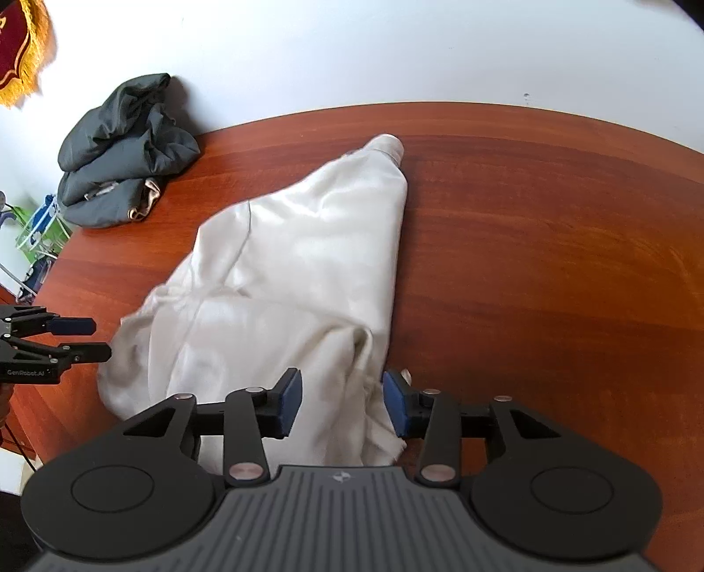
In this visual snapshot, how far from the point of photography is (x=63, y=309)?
45.0cm

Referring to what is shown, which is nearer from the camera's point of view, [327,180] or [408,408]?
[408,408]

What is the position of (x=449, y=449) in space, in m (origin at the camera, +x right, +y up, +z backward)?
(0.023, -0.033, -0.065)

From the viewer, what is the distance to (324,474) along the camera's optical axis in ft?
0.186

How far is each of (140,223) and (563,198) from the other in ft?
2.061

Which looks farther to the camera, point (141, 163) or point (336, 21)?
point (141, 163)

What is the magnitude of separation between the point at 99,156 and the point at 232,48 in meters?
0.313

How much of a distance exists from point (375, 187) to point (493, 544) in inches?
12.28

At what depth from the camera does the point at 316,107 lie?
49.1cm

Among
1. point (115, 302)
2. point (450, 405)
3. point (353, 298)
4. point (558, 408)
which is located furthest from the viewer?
point (115, 302)

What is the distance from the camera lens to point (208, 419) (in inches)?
3.29

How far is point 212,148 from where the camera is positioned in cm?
54.2

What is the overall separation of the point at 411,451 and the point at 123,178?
602 millimetres

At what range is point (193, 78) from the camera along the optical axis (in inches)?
18.27

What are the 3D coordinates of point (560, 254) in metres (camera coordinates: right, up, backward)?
(0.202, 0.042, -0.256)

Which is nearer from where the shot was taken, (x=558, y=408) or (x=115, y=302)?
(x=558, y=408)

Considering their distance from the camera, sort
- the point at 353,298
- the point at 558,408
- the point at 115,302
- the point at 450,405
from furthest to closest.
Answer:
the point at 115,302, the point at 353,298, the point at 558,408, the point at 450,405

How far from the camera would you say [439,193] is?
330mm

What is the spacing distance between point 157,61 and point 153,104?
0.094 metres

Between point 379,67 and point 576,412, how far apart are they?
491mm

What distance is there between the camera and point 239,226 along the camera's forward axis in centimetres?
35.8

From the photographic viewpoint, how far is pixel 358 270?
28.2cm

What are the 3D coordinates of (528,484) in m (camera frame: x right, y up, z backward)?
(0.036, -0.036, -0.049)
